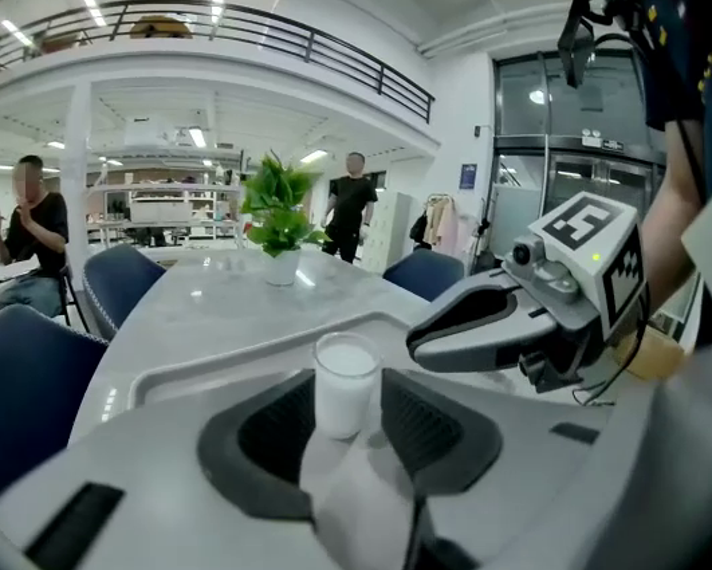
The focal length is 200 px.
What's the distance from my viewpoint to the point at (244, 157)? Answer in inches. 73.9 inches
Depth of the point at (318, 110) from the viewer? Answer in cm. 222.3 centimeters
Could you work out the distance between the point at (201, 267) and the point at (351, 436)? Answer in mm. 665 millimeters
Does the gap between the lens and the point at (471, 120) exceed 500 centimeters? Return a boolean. false
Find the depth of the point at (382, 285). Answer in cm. 65.3 centimeters
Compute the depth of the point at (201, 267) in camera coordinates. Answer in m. 0.565 meters
